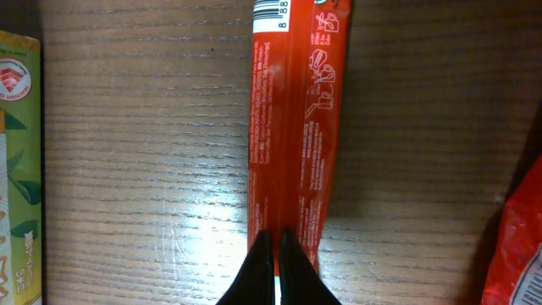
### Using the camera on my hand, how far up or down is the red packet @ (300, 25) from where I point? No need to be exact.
7 cm up.

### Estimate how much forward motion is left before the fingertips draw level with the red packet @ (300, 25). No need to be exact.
Approx. 2 cm.

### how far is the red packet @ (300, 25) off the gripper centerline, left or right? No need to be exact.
1 cm to the right.

